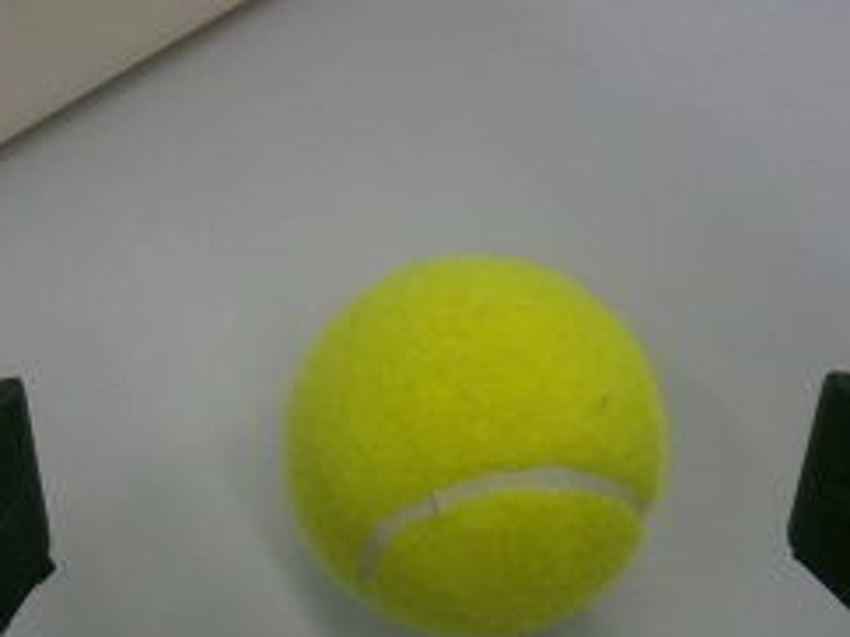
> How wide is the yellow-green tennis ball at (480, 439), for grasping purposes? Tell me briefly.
Close to 6.0 cm.
